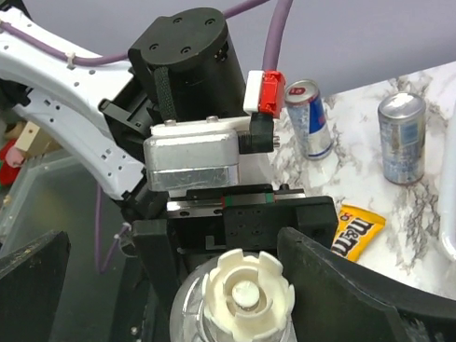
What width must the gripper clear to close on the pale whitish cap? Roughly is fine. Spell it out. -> three centimetres
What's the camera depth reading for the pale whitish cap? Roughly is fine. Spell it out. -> twelve centimetres
